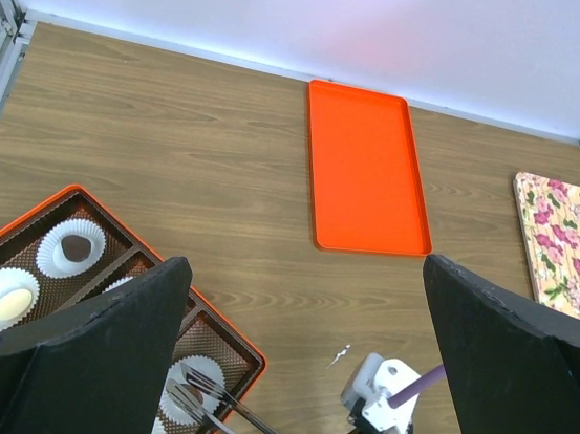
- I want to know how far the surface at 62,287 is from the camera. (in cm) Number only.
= 48.0
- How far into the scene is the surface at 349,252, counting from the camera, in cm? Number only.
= 62.7
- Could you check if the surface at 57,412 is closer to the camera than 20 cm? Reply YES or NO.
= YES
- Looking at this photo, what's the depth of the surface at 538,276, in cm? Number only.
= 71.0
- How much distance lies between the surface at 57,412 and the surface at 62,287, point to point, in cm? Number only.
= 46.4
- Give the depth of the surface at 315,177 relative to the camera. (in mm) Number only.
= 661
